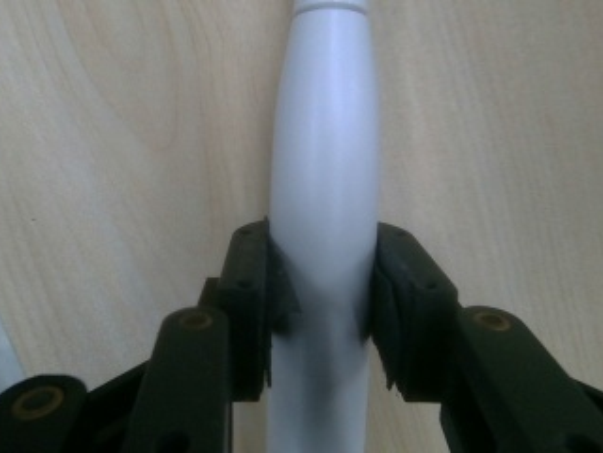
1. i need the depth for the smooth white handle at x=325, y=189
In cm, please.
Roughly 8.3 cm.
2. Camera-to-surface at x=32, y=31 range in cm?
Roughly 10.2 cm.
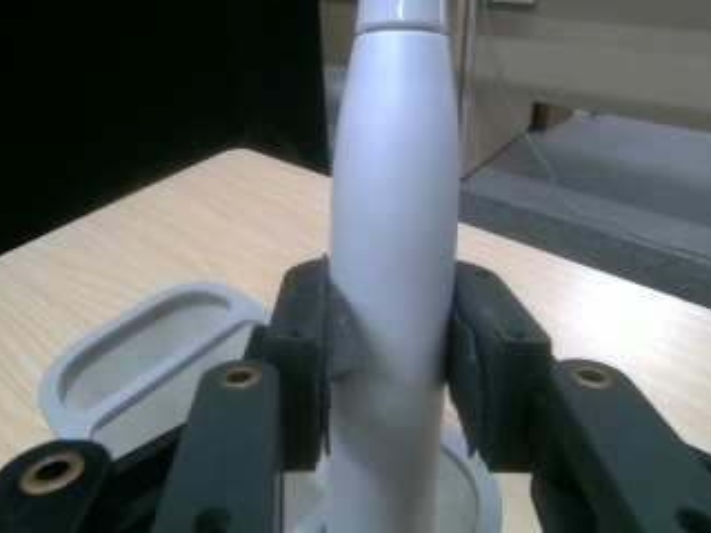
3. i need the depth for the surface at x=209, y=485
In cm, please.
Roughly 5.0 cm.
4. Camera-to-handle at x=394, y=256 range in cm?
Roughly 8.5 cm.
